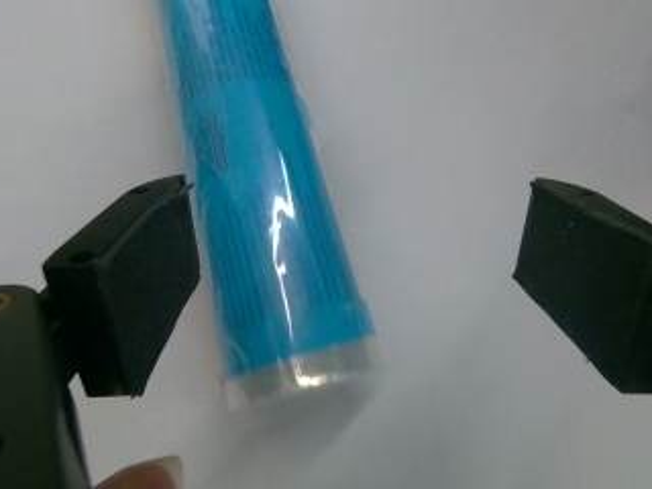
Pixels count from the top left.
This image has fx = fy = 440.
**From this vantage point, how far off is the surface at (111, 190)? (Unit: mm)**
Estimated at 213 mm.

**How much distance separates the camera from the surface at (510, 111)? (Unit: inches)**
10.3 in.

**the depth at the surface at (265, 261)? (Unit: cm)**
Its depth is about 15.2 cm.

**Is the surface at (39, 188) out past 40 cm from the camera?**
no

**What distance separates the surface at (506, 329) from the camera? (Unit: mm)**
Roughly 215 mm from the viewpoint.

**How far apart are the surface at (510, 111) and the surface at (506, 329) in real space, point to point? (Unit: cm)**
Approximately 13.1 cm.

